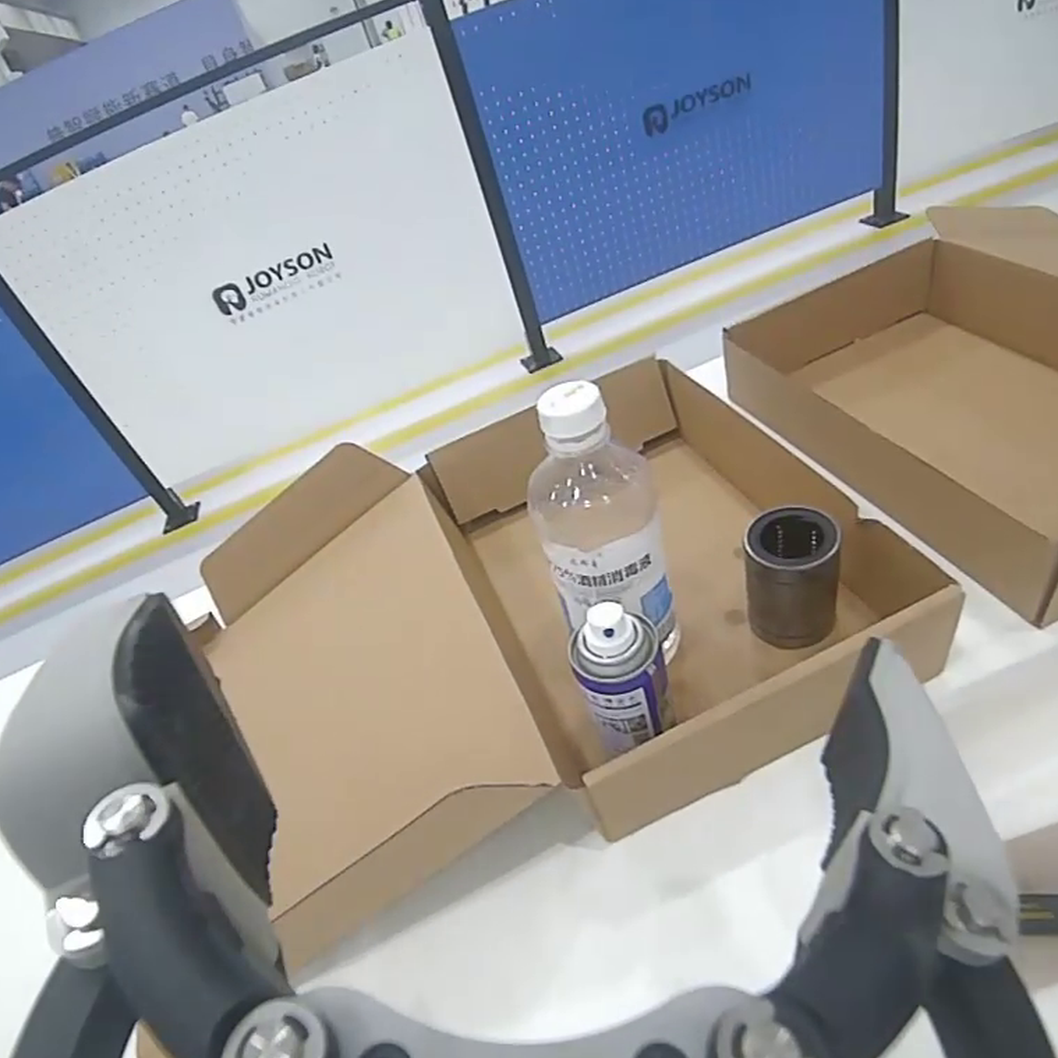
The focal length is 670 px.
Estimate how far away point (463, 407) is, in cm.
234.0
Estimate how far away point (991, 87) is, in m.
2.258
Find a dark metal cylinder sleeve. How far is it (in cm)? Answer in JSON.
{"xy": [792, 547], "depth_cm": 38.2}
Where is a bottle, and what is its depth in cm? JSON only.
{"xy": [594, 501], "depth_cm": 31.8}
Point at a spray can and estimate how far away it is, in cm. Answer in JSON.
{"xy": [619, 660], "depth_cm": 30.2}
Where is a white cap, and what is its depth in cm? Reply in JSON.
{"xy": [569, 414], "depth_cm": 29.8}
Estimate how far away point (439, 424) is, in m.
2.312
